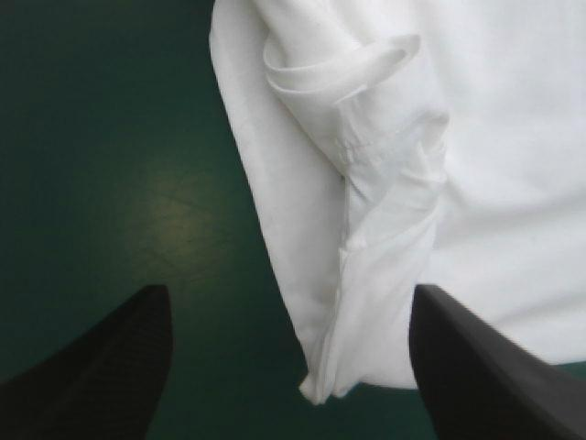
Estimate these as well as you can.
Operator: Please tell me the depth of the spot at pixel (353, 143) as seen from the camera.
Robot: 16.2 centimetres.
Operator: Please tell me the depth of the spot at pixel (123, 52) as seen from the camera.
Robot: 20.9 centimetres.
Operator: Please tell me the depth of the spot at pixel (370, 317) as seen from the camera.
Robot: 18.3 centimetres.
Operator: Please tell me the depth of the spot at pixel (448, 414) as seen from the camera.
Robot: 9.6 centimetres.
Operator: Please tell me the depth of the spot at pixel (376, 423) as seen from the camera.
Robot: 21.8 centimetres.
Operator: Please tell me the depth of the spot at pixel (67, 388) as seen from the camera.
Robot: 7.2 centimetres.
